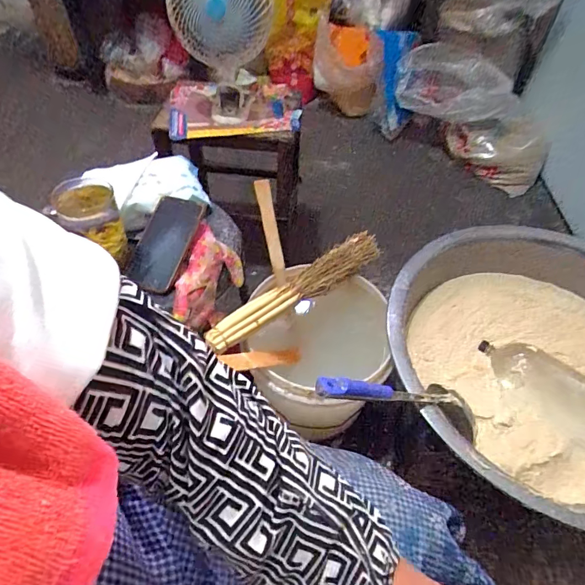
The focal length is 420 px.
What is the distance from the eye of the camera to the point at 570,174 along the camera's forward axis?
5.075 ft

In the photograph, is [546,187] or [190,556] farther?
[546,187]

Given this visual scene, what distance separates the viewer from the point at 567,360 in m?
0.74

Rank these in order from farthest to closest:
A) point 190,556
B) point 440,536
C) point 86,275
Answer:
point 440,536 → point 190,556 → point 86,275

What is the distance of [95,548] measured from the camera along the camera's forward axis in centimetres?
14.6

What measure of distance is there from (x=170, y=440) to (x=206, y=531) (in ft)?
0.19

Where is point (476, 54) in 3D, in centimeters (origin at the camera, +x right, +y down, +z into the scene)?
(70.8, -91.7, 160.5)

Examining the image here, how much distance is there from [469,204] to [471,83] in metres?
0.44

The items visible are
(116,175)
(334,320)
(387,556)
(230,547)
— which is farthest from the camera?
(334,320)

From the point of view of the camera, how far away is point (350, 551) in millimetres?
246

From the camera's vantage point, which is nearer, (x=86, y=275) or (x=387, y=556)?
(x=86, y=275)

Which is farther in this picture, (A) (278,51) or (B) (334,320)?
(A) (278,51)

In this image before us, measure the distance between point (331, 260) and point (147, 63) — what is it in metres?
1.48

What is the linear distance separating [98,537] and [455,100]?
1.78m

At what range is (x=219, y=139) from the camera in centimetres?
100.3

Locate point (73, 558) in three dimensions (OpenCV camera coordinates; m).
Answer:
(-0.072, 0.088, 0.137)

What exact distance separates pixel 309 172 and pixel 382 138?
32.4 centimetres

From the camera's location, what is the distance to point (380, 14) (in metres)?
1.70

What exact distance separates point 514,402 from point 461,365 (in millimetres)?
97

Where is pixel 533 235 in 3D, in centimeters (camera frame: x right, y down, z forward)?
(48.0, -11.2, 82.7)

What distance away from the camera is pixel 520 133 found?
1.50m

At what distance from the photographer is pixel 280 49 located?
5.236 feet

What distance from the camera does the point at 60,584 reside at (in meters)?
0.13
